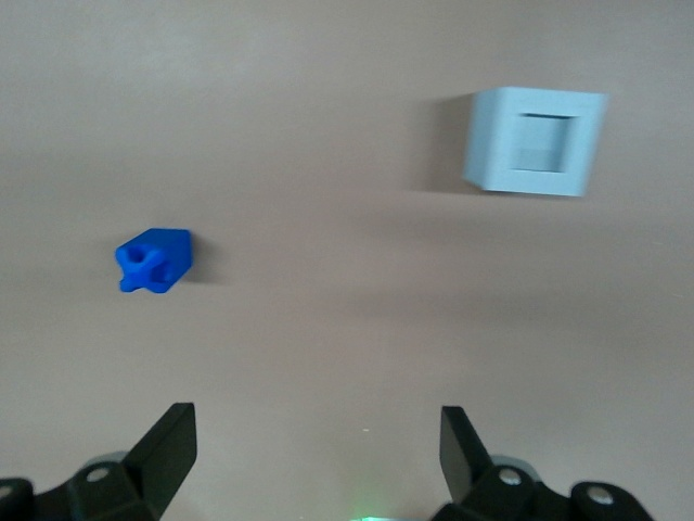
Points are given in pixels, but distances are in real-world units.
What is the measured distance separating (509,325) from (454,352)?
7.5cm

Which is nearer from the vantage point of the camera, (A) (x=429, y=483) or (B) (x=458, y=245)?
(B) (x=458, y=245)

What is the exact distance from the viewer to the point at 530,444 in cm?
57.8

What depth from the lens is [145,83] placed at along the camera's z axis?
0.422m

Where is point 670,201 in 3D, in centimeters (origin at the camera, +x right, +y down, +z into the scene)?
(36.6, -6.9, 47.5)

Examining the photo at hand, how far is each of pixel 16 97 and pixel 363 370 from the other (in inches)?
19.04

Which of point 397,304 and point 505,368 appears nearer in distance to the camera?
point 397,304

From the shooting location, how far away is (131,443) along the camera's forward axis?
1.835 ft

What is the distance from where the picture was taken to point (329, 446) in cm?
57.0

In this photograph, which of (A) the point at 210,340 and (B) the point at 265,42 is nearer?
(B) the point at 265,42

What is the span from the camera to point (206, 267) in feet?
1.593

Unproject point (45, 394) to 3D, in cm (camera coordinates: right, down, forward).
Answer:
(-39.4, 17.1, 53.1)

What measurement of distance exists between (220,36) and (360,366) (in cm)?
40.2

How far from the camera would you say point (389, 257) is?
1.600ft

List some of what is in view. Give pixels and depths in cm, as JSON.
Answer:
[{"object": "light gray cube", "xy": [534, 142], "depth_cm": 38.4}]

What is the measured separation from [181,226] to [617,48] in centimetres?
49.9

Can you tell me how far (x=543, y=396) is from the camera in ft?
1.816

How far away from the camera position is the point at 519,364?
537 mm
